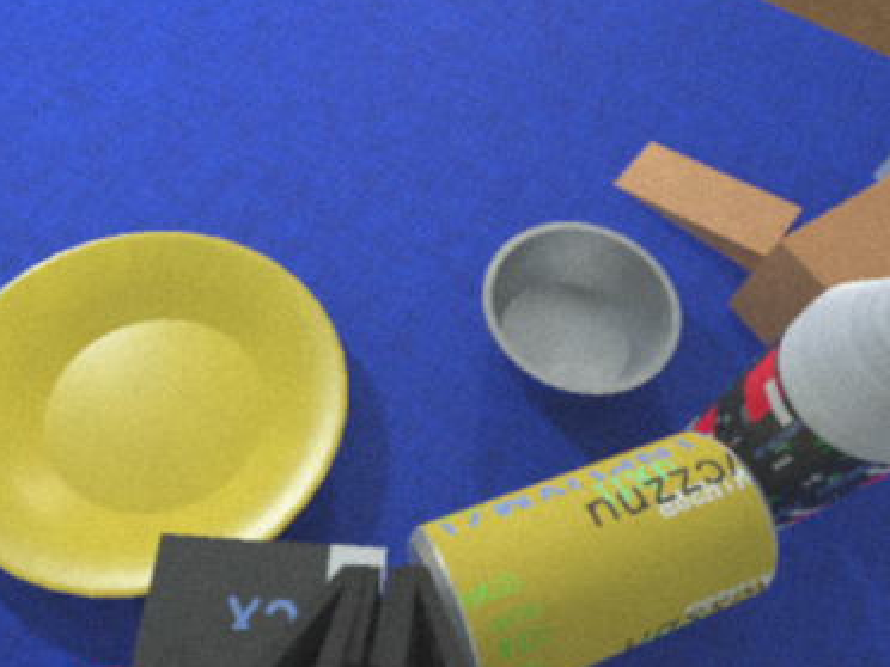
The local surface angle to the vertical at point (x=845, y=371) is 30 degrees.
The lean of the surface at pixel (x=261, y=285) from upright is 59 degrees.
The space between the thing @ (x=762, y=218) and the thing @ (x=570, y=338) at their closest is 0.061 m.
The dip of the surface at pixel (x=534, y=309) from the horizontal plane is 0 degrees.
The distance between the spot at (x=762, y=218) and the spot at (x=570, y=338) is 0.128 m.
